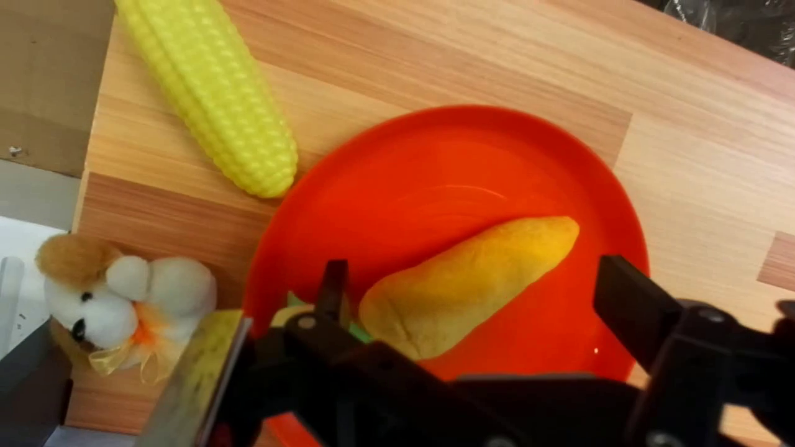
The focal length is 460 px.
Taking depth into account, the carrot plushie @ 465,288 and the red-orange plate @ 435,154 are 6.0 centimeters apart.
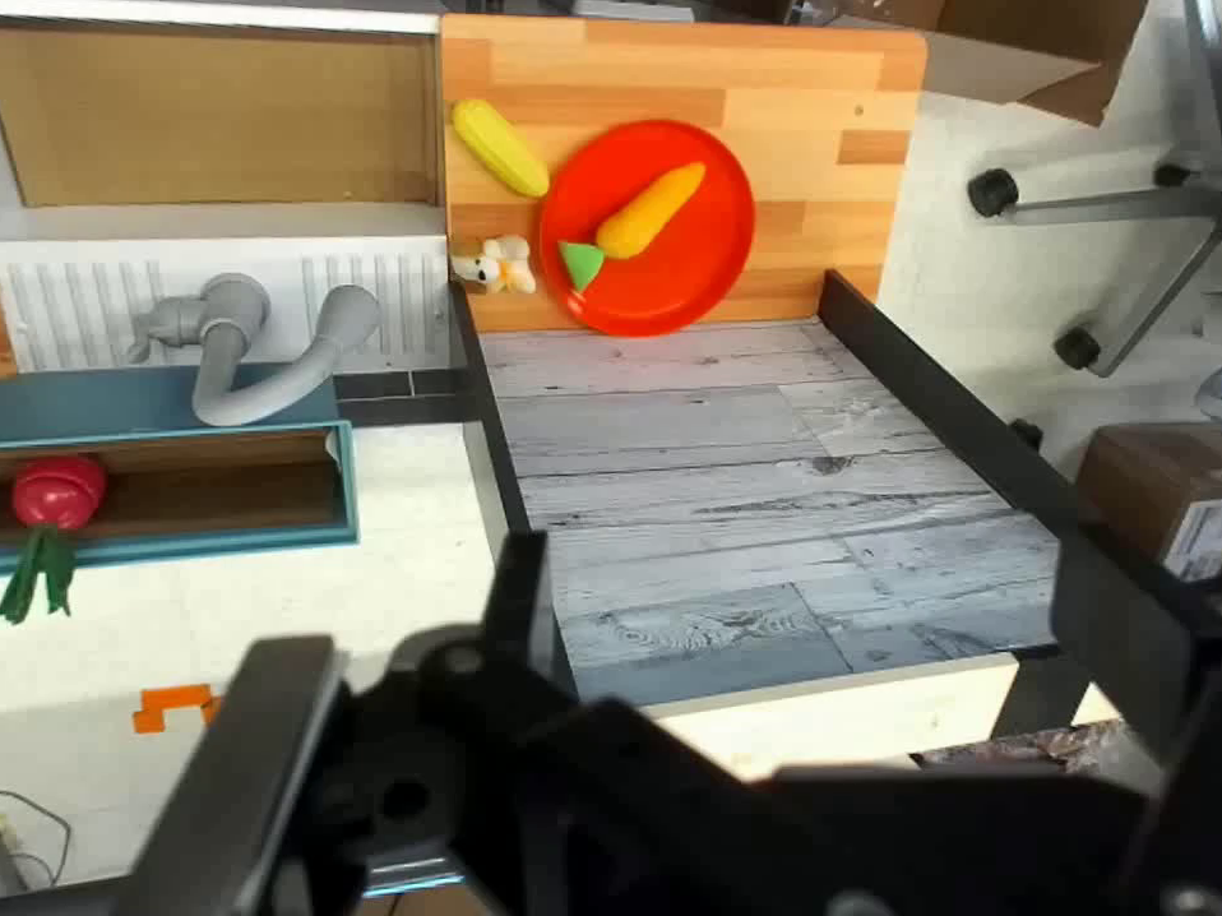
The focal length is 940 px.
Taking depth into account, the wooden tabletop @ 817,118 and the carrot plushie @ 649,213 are 16.1 centimeters apart.
